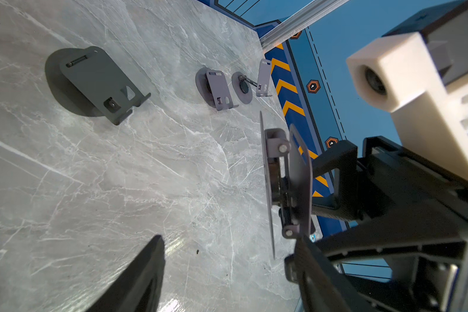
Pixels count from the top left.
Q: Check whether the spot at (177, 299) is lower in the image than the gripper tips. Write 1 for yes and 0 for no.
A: 1
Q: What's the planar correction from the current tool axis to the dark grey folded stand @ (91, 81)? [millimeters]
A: 156 left, 35 up
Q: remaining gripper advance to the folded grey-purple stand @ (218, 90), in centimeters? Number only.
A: 33.2
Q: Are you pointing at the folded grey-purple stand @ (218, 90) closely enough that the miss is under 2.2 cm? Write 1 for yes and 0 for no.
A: 0
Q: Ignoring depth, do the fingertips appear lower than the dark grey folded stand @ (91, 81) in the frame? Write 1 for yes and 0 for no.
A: 1
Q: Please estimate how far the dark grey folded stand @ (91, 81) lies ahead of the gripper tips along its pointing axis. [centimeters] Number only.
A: 16.2
